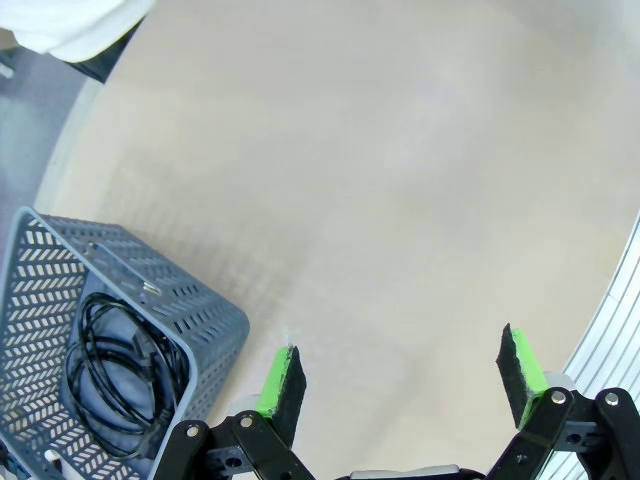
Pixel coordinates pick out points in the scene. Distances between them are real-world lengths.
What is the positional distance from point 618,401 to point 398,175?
26.0 centimetres

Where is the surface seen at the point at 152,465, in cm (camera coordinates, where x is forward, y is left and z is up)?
(35.7, 21.0, -27.1)

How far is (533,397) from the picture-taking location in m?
0.09

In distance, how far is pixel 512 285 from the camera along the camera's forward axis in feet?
0.97

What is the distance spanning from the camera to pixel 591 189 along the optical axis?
0.28 meters

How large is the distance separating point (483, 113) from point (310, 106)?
0.526 feet

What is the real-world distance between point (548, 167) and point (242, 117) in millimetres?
295

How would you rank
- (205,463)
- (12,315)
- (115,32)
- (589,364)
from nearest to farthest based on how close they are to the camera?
(205,463) < (12,315) < (115,32) < (589,364)

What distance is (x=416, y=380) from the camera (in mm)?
313

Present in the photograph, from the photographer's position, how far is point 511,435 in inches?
11.76

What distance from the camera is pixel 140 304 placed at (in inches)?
8.66

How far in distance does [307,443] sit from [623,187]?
1.360ft

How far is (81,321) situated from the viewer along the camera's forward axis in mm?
334

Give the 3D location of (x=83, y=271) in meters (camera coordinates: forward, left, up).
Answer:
(0.352, 0.272, -0.029)

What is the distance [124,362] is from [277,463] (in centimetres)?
34.2

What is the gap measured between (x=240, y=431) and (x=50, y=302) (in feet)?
1.17

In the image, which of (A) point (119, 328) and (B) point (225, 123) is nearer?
(B) point (225, 123)

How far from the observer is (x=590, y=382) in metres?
0.41

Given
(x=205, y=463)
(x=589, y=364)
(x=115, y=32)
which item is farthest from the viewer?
(x=589, y=364)

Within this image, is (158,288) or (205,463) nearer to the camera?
(205,463)

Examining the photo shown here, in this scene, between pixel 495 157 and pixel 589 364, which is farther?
pixel 589 364

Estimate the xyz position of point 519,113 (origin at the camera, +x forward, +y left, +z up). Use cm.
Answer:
(28.9, -18.4, 12.3)

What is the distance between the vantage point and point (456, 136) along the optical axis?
0.986ft
